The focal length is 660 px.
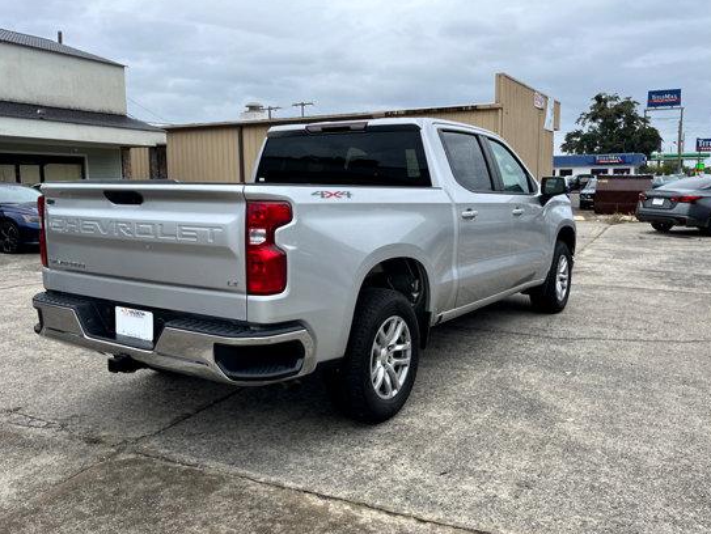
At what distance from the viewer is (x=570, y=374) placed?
505cm

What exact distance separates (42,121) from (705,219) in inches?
739

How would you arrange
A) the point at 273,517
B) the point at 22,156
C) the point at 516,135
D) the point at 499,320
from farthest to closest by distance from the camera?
the point at 22,156
the point at 516,135
the point at 499,320
the point at 273,517

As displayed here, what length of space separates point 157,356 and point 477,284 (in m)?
2.67

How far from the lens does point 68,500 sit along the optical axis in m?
3.10

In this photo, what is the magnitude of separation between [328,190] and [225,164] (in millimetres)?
19998

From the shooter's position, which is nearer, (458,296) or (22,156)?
(458,296)

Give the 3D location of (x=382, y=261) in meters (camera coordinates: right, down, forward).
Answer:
(0.16, -0.04, 3.92)

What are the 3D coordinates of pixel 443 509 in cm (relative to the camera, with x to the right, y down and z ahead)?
(40, 111, 303)

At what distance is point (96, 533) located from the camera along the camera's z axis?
2.82 meters

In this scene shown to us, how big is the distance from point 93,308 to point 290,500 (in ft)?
5.36

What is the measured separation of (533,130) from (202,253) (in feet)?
63.8

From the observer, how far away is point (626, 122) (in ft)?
258

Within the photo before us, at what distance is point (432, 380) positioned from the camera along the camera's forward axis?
4.90 metres

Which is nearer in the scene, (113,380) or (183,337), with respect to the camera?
(183,337)

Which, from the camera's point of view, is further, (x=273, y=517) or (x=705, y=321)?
(x=705, y=321)

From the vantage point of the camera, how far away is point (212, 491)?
320 cm

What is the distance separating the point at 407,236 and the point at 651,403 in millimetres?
1983

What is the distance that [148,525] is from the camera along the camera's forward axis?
2.88 meters

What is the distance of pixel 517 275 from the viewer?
5.96 metres

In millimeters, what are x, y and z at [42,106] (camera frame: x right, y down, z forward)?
(-11253, -5768, 23301)

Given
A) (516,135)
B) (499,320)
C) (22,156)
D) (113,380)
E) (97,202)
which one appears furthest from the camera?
(22,156)

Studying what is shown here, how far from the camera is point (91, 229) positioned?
3.69 metres
